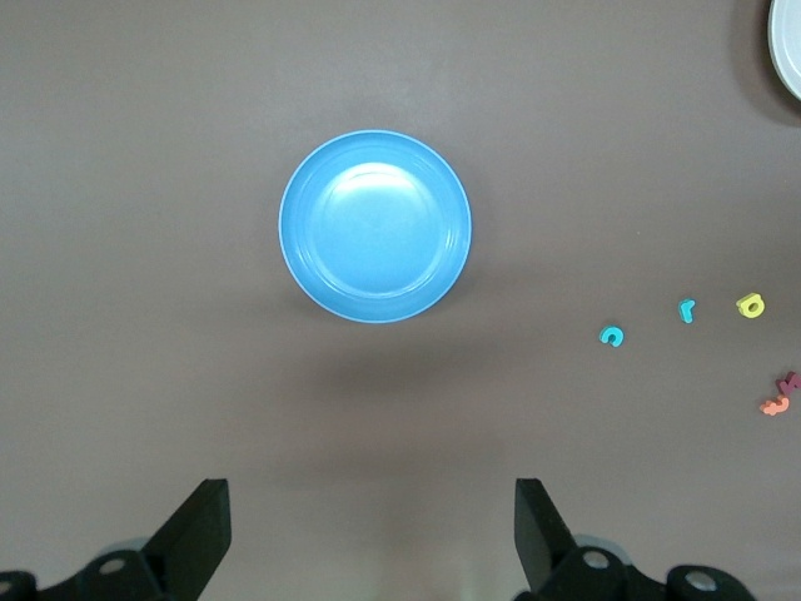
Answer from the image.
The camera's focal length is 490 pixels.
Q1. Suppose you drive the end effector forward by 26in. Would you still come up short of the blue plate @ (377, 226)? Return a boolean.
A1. False

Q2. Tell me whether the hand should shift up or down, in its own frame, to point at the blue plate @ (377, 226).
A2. Up

